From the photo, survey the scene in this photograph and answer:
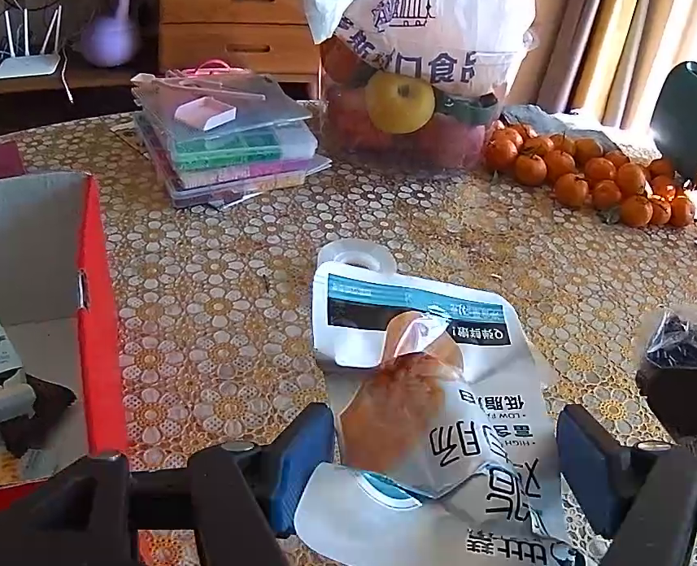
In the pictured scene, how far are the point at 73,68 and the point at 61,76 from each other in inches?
1.92

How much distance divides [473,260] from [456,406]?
0.365 meters

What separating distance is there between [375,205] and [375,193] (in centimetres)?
1.9

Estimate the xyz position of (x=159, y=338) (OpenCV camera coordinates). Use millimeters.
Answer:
(-128, 37, 394)

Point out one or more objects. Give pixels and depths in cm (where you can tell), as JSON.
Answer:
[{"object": "food pouch", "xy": [444, 437], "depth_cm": 14.1}, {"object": "red box", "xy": [94, 331]}]

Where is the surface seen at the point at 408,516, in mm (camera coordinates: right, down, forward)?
(12, 53, 130)

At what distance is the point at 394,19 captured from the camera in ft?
1.598

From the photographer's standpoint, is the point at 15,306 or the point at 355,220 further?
the point at 355,220

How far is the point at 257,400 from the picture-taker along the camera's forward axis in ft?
1.192

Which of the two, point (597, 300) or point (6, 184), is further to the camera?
point (597, 300)

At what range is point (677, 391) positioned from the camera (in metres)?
0.156

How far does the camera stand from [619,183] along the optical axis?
1.916 feet

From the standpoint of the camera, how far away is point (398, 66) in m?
0.523

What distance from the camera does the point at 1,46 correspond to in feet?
5.218

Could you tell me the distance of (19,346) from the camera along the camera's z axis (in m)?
0.367

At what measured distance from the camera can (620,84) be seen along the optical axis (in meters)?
1.560

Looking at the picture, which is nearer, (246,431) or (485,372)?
(485,372)

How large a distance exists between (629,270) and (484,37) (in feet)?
0.823
